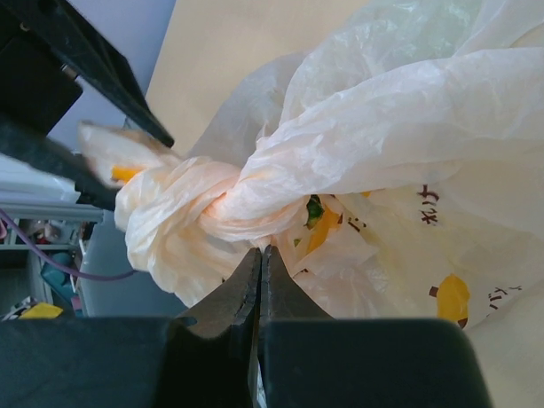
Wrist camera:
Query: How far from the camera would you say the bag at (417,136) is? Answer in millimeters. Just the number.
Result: 108
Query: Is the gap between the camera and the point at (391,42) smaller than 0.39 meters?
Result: Yes.
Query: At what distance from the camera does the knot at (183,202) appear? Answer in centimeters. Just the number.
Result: 13.8
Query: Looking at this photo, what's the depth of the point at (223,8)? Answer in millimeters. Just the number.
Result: 535
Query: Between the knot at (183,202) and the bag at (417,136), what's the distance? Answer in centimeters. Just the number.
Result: 8.8
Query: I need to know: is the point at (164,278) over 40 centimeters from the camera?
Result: No.
